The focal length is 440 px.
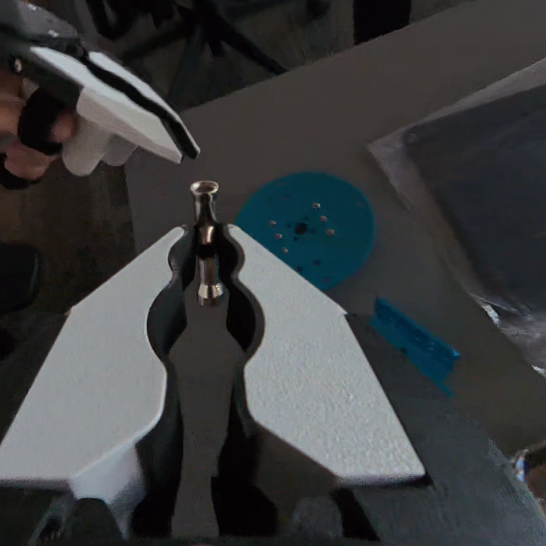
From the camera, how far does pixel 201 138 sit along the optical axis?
0.324 meters

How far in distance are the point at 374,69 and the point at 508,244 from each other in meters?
0.156

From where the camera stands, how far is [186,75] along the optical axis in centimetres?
123.1

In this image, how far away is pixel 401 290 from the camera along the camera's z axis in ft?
0.817

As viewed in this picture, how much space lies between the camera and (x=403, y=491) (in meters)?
0.067

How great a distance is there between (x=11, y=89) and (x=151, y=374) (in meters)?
0.277

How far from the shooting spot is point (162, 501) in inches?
8.57

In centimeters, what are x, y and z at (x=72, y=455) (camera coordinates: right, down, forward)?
(-3.1, 2.7, 6.4)

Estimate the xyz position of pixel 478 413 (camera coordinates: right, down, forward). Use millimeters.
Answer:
(90, 63, 217)

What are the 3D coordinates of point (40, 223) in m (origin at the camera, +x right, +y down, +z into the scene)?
(-0.712, -0.152, 1.261)

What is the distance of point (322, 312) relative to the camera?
0.097 m

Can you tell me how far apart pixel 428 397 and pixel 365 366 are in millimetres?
11

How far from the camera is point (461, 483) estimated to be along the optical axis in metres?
0.068

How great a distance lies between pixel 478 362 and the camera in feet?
0.746

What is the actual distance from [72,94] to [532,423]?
275mm

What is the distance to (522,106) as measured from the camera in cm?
28.6
